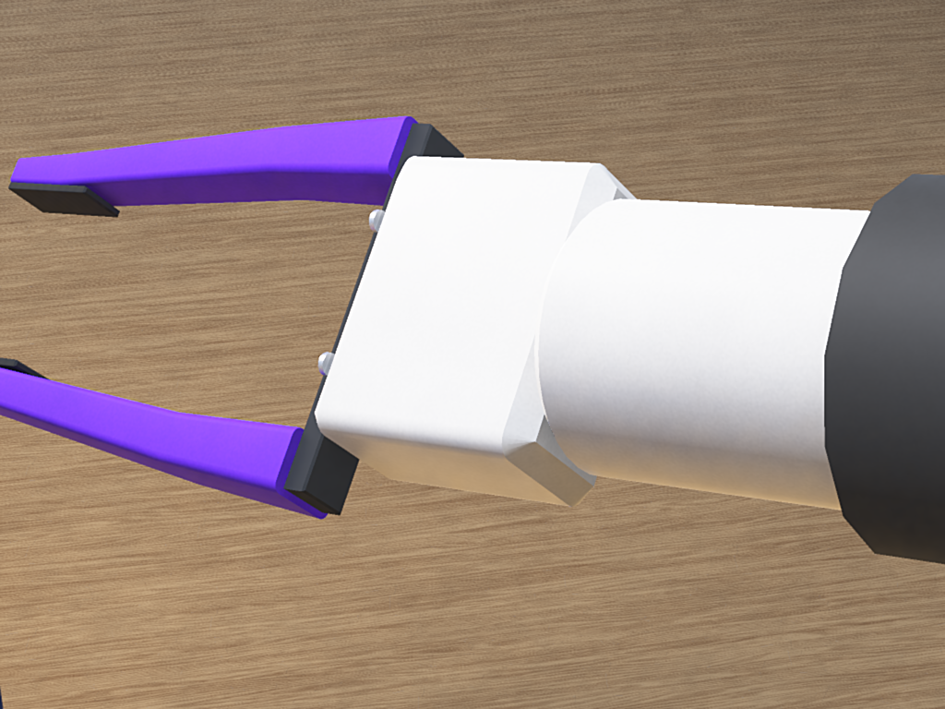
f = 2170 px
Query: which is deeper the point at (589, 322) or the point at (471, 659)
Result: the point at (471, 659)
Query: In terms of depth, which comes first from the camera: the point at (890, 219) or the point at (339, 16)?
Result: the point at (890, 219)
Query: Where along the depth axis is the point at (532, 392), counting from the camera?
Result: around 0.43 m
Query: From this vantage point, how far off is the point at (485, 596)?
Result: around 2.21 m
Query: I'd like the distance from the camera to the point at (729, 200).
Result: around 3.15 m
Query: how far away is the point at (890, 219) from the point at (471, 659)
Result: around 1.76 m
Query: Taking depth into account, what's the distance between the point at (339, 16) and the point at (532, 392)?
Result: around 3.64 m
